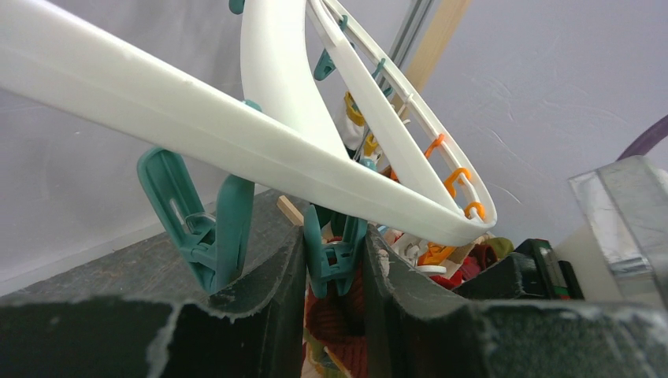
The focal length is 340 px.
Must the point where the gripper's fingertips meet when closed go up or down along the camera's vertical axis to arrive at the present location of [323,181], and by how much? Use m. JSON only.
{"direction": "up", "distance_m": 0.021}

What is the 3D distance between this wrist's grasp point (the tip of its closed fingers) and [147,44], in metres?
0.36

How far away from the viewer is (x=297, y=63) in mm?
115

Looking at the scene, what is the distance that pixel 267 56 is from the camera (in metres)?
0.11

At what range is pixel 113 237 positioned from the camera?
1.689 ft

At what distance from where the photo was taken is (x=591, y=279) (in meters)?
0.14

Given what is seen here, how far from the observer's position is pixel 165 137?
7.1 cm

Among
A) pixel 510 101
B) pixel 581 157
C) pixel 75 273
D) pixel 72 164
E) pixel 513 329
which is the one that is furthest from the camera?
pixel 510 101

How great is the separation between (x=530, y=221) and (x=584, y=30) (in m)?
0.34

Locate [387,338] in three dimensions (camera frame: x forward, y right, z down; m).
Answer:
(0.067, 0.009, 0.029)

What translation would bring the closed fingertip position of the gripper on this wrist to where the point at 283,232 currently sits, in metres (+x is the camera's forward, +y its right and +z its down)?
(0.486, -0.101, 0.061)

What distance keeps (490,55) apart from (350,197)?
64.1 cm

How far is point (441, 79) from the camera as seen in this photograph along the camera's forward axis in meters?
0.70

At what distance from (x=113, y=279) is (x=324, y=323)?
44.5 cm

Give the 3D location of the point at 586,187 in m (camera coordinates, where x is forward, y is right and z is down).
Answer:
(0.116, 0.085, -0.001)

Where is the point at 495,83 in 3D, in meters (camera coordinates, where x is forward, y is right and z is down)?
(0.632, 0.291, -0.200)

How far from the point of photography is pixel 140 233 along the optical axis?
53.7 cm

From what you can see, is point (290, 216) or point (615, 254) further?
point (290, 216)

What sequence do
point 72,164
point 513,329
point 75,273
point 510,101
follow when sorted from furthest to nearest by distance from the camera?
point 510,101 > point 75,273 > point 72,164 > point 513,329

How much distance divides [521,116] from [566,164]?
0.12 meters

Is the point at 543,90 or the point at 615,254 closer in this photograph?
the point at 615,254

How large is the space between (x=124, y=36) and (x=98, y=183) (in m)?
0.20

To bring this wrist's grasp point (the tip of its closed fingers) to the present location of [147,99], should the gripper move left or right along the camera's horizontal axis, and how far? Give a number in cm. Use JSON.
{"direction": "left", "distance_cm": 3.5}

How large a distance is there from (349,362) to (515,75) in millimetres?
611

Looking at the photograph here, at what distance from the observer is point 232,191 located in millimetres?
95

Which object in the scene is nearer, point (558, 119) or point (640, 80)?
point (640, 80)

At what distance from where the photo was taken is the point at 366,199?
0.340 feet
